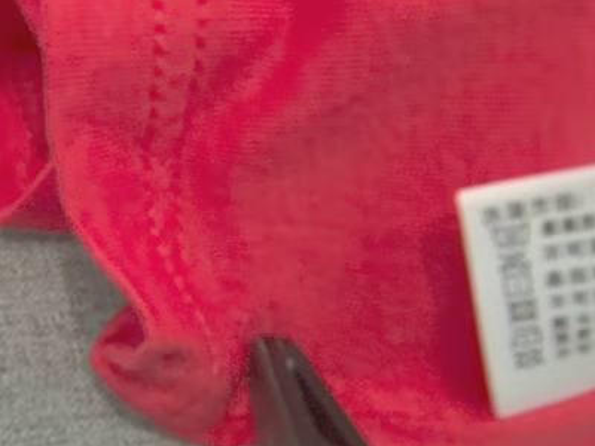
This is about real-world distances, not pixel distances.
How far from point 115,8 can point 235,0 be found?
0.014 meters

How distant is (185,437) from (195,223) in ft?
0.103

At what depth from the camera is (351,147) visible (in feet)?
0.309

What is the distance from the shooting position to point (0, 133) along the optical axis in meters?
0.103

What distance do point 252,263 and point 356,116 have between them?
2.2cm

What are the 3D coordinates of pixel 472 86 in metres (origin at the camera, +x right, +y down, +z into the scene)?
(0.019, -0.015, 0.096)

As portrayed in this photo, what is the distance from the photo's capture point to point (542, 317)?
95mm

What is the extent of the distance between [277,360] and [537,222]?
3.3 cm

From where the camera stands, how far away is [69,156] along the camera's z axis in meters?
0.083

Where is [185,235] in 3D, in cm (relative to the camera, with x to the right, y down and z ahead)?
(-1.4, 0.1, 9.2)

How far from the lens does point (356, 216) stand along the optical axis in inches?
3.89

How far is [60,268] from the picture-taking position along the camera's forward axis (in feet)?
0.348

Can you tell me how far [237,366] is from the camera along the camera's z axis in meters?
0.101

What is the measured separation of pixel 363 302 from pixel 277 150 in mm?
25

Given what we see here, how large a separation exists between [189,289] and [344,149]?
2.5cm

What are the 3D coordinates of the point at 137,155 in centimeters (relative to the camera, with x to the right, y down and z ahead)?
(-1.9, -0.8, 8.7)

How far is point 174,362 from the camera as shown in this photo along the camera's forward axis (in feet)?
0.301

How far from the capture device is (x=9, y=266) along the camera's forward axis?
10.4cm
